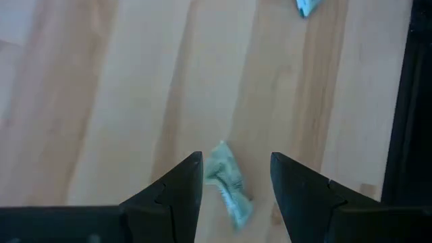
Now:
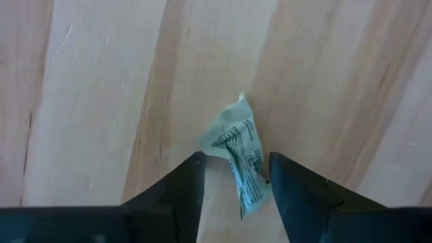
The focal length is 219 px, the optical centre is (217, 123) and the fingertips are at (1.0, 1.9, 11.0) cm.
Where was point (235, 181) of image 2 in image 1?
[225, 203]
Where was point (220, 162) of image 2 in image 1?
[213, 190]
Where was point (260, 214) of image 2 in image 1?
[247, 227]
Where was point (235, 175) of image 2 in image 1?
[225, 198]
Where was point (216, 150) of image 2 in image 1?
[209, 180]
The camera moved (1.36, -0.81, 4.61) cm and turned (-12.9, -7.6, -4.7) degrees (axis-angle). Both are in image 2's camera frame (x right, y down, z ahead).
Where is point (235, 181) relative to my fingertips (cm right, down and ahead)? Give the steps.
Match in image 1: (225, 203)
Lens distortion: small
With the camera's turn undone = (225, 203) rotated by (12.9, 7.6, 4.7) degrees = (249, 153)
Shift in y = 153 - 181 = -28 px
Pixels from centre = 153 - 123 = 30 px
Depth = (focal length × move down - pixels from centre × move ahead) / shift = (219 × (-0.81) - 30 × 4.61) / (-28) = (-177.39 - 138.3) / (-28) = -315.69 / (-28) = 11.3 cm
Right of the camera = (x - centre x) × depth / focal length = (235 - 217) × 11.3 / 219 = 0.9 cm
Down from the camera = (y - centre y) × depth / focal length = (181 - 123) × 11.3 / 219 = 3.0 cm
From the fingertips = (right, down, depth) - fingertips = (0.9, 3.0, 11.3) - (1.0, 1.9, 11.0) = (-0.1, 1.1, 0.3) cm
If I closed now, would that point be between the fingertips? maybe
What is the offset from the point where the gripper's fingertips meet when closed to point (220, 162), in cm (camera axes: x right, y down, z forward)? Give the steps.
Match in image 1: (213, 190)
Lens distortion: small
With the camera's turn undone = (213, 190) rotated by (12.9, 7.6, 4.7) degrees = (238, 140)
Shift in y = 140 - 162 = -22 px
Pixels from centre = 140 - 123 = 17 px
Depth = (focal length × move down - pixels from centre × move ahead) / shift = (219 × (-0.81) - 17 × 4.61) / (-22) = (-177.39 - 78.37) / (-22) = -255.76 / (-22) = 11.6 cm
Right of the camera = (x - centre x) × depth / focal length = (220 - 217) × 11.6 / 219 = 0.2 cm
Down from the camera = (y - centre y) × depth / focal length = (162 - 123) × 11.6 / 219 = 2.1 cm
From the fingertips = (right, down, depth) - fingertips = (0.2, 2.1, 11.6) - (1.0, 1.9, 11.0) = (-0.8, 0.2, 0.6) cm
If I closed now, would that point be between the fingertips? maybe
